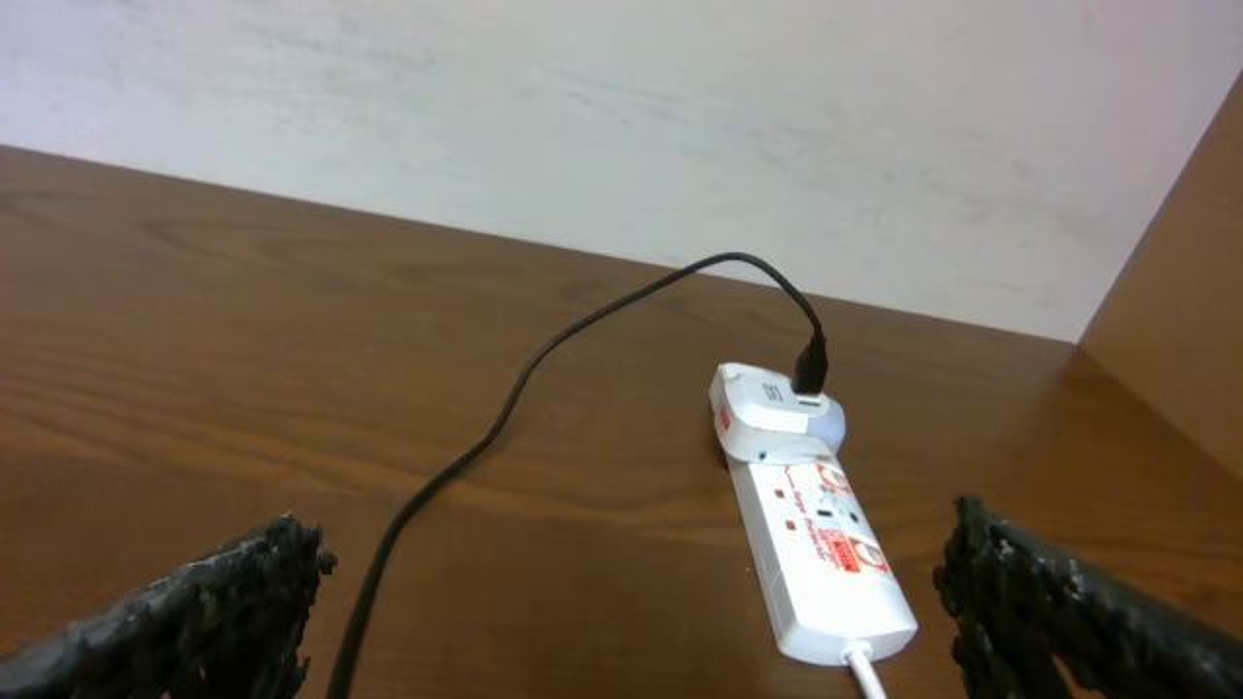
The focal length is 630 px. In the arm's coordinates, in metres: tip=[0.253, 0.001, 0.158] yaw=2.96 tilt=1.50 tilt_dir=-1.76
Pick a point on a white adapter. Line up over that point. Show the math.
White adapter: pixel (772, 406)
Going straight down, the gripper lands: below the image
Error right in the image ~ 0.102 m
Error up in the image ~ 0.220 m
Image right, in the arm's axes = (cos(yaw), sin(yaw)) = (cos(2.96), sin(2.96)) = (-0.984, 0.181)
Image up, in the arm's axes = (-sin(yaw), cos(yaw)) = (-0.181, -0.984)
Move = error right * image right + error up * image up = 0.102 * (-0.984, 0.181) + 0.220 * (-0.181, -0.984) = (-0.140, -0.198) m
New position = tip + move = (0.253, 0.001) + (-0.140, -0.198) = (0.113, -0.197) m
Length of the move = sqrt((-0.140)**2 + (-0.198)**2) = 0.242 m
Lined up to begin with (within 0.02 m)? 0.242 >= 0.02, so no
